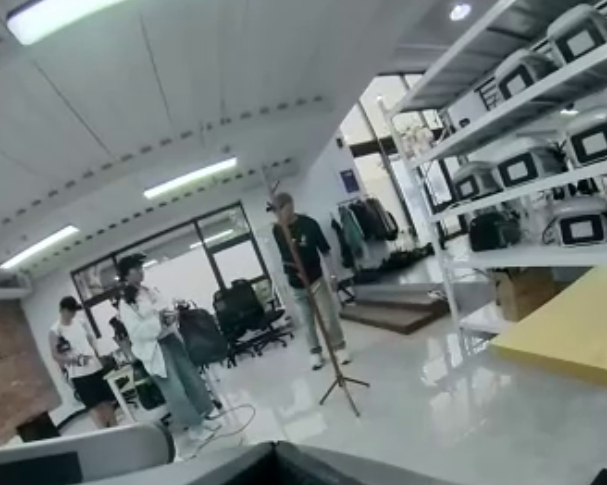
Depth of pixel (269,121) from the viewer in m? 3.39
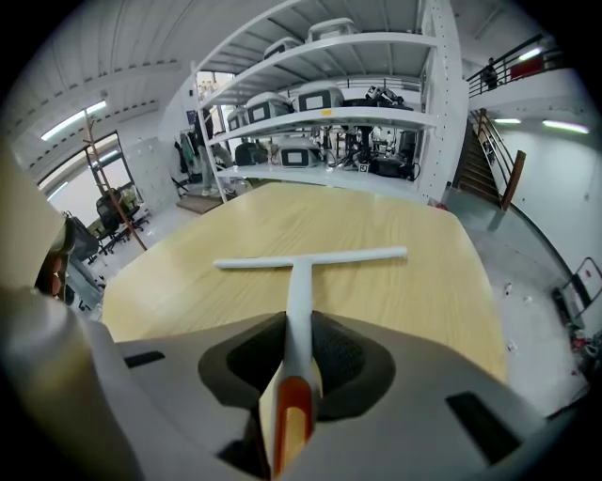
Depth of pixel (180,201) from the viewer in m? 2.81
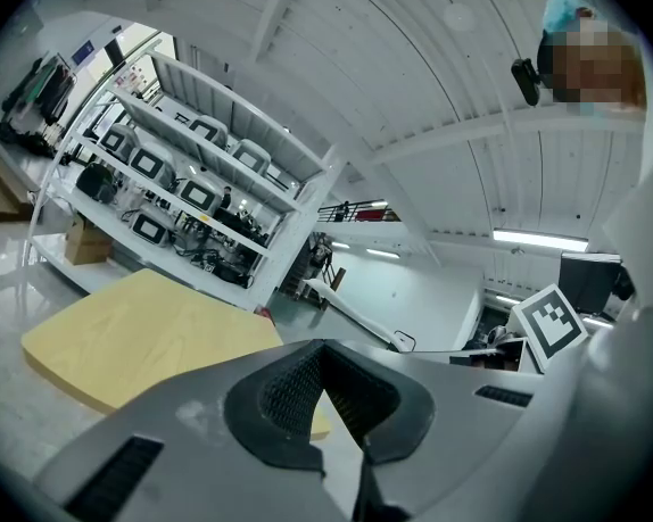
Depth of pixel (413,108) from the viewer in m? 1.29
